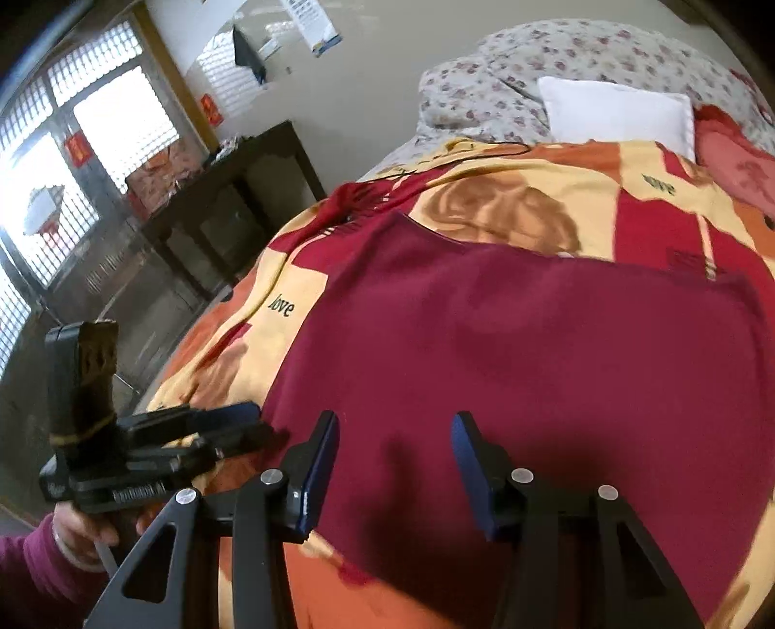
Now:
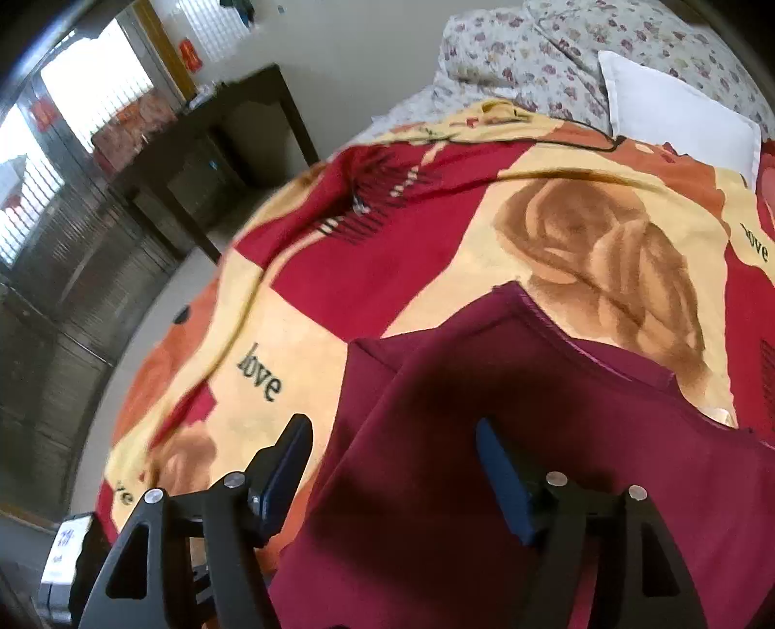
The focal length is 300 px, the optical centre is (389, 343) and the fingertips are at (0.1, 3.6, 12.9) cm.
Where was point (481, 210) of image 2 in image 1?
[416, 205]
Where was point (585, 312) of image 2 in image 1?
[469, 238]
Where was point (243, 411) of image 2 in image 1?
[267, 324]
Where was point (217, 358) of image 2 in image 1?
[254, 307]
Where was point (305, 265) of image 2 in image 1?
[313, 249]
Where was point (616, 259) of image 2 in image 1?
[496, 212]
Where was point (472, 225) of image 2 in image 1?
[410, 214]
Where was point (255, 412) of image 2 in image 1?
[275, 323]
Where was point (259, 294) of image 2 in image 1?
[284, 269]
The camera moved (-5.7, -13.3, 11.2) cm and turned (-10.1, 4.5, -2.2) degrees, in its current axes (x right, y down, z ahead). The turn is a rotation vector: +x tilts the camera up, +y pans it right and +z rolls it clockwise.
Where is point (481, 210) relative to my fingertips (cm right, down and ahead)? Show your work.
Match in image 1: (416, 205)
Lens distortion: too large to triangulate
Depth ≈ 21.1 cm
Right of the camera ≈ 7.2 cm
Down from the camera ≈ -10.5 cm
From the fingertips = (right, down, depth) − fingertips = (7.2, -10.5, 21.1) − (0.1, 3.6, 12.9) = (7.1, -14.1, 8.2) cm
Between the fingers? no
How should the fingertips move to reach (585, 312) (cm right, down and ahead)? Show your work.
Match in image 1: (469, 238)
Lens distortion: too large to triangulate
Depth ≈ 15.4 cm
Right of the camera ≈ 12.0 cm
Down from the camera ≈ -1.9 cm
From the fingertips = (right, down, depth) − fingertips = (12.0, -1.9, 15.4) − (0.1, 3.6, 12.9) = (11.9, -5.5, 2.5) cm
Between the fingers? no
